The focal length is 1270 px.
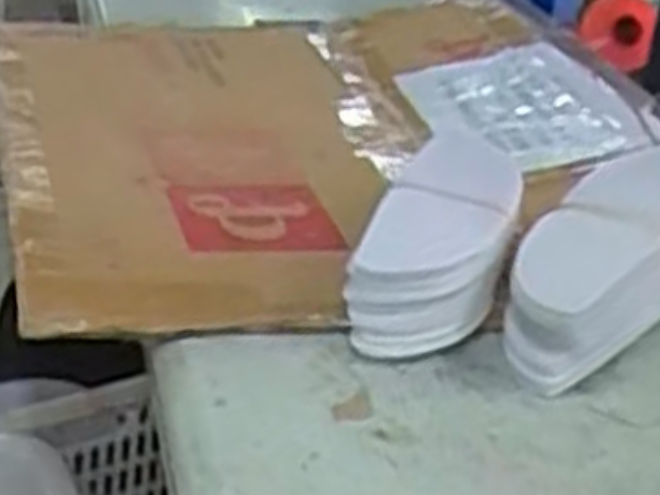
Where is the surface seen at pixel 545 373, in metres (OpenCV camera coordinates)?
(0.113, 0.066, 0.689)

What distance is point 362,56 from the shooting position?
114.3 centimetres

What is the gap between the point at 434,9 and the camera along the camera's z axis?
117.3cm

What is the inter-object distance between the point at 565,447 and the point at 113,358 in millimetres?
514

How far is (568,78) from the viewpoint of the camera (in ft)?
3.471

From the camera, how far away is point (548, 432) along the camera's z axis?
66.0 cm

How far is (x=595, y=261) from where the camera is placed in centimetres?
69.0

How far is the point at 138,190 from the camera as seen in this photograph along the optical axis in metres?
0.859

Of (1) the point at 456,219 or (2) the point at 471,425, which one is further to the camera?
(1) the point at 456,219

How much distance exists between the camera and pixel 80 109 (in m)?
1.039

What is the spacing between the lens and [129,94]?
1015 millimetres

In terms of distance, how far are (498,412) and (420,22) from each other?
0.569m

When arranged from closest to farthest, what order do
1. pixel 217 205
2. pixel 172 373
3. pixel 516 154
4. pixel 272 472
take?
1. pixel 272 472
2. pixel 172 373
3. pixel 217 205
4. pixel 516 154

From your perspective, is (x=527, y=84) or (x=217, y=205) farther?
(x=527, y=84)

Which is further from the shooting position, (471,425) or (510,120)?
(510,120)

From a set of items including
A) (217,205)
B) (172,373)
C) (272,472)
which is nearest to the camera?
(272,472)

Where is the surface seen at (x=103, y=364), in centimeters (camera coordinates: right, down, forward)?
(-18.7, 9.7, 103.8)

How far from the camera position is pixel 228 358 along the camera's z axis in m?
0.684

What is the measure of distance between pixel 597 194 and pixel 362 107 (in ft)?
0.983

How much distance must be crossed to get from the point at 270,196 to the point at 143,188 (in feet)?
0.285

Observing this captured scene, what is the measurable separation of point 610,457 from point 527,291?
0.098 metres

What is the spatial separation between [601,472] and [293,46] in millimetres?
597

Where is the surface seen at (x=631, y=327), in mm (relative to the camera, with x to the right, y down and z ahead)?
(163, 43, 709)
